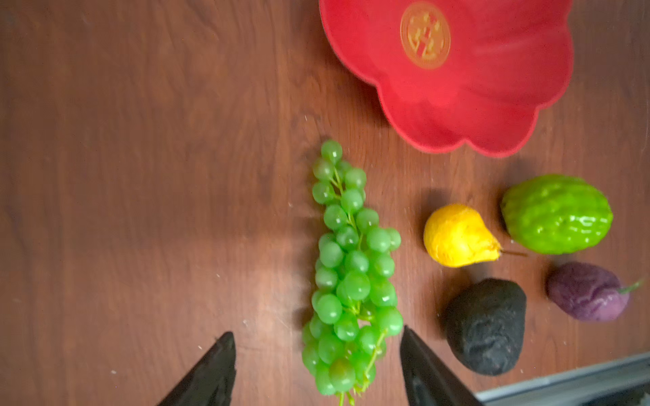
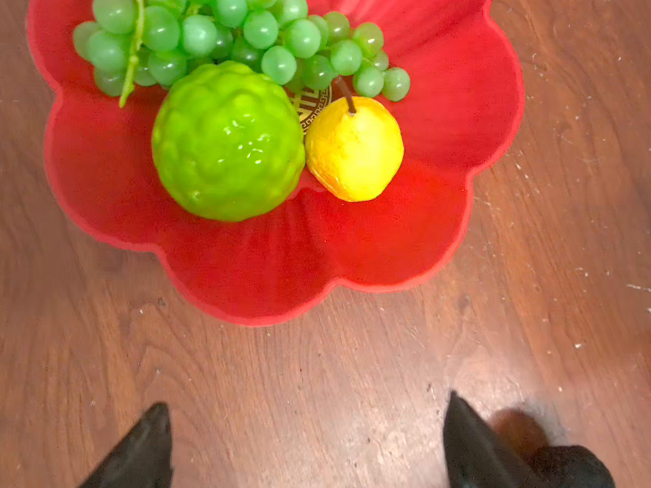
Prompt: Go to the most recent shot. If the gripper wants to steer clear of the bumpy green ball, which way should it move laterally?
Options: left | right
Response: right

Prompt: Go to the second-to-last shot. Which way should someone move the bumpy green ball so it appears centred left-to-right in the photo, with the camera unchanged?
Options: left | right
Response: left

